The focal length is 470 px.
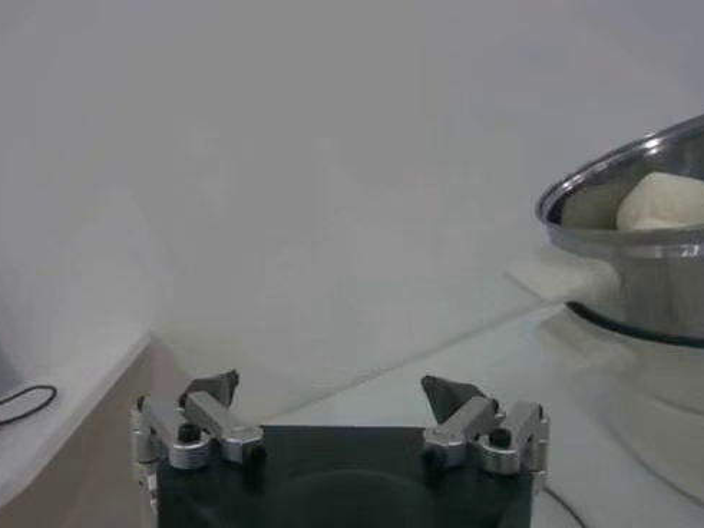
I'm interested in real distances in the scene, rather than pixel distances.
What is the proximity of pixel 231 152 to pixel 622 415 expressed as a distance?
0.515m

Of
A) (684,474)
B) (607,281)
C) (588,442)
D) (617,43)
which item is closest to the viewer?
(607,281)

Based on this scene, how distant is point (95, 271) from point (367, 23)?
497mm

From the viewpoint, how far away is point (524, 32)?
0.616 m

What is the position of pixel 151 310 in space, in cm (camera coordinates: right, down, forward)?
(-29.0, 6.7, 65.8)

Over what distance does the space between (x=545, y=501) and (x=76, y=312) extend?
625 mm

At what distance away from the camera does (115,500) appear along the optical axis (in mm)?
721

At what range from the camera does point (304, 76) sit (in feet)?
1.985

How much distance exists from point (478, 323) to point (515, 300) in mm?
62

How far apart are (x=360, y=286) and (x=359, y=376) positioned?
0.455ft

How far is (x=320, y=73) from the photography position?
1.989 ft

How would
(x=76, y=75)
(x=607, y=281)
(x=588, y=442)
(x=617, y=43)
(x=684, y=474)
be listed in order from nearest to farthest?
(x=607, y=281) → (x=684, y=474) → (x=588, y=442) → (x=76, y=75) → (x=617, y=43)

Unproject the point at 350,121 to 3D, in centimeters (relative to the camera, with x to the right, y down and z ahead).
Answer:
(-0.3, -18.7, 62.3)

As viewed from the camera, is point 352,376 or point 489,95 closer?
point 489,95

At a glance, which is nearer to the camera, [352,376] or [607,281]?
[607,281]

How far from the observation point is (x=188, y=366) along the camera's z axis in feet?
2.236

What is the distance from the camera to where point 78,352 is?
66.3 cm

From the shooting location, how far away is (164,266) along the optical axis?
645mm

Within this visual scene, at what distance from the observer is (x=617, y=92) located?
2.107 ft

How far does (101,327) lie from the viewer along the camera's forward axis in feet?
2.159

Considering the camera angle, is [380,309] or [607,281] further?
[380,309]

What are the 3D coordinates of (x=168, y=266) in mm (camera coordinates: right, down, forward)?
(-260, 3, 646)

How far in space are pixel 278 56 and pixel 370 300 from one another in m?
0.349
